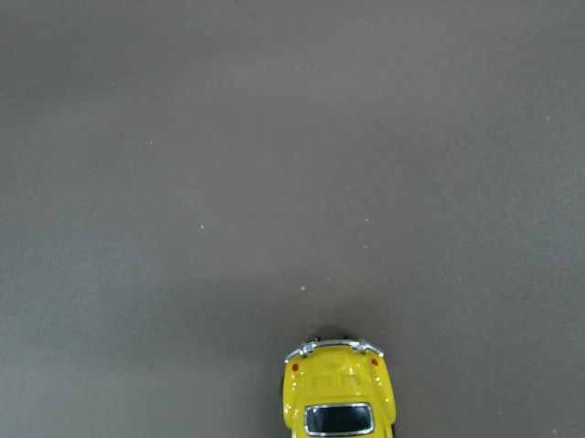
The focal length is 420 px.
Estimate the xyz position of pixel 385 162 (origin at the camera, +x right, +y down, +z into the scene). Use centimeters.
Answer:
(4.1, -2.4, 18.6)

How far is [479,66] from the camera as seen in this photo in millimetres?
176

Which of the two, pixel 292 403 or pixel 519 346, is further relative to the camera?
pixel 519 346

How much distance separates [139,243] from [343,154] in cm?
10.6

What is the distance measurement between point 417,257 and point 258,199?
7.7 cm

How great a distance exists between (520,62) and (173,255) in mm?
175

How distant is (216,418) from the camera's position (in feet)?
0.697

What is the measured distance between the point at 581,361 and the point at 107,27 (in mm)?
263

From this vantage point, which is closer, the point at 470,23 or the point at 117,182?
the point at 470,23

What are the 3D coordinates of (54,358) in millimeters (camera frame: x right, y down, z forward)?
(-124, 73, 218)

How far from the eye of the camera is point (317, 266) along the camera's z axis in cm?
19.6

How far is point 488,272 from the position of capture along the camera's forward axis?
0.618 ft

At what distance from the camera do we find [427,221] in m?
0.187

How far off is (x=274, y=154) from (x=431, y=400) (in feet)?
0.448

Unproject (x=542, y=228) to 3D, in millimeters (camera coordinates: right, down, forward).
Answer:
(109, 5, 184)

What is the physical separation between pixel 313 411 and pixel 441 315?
74 millimetres

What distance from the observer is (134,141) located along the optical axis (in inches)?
7.70

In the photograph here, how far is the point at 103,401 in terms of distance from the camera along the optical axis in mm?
219

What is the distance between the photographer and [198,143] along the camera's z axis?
192 millimetres

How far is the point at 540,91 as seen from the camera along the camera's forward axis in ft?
0.575
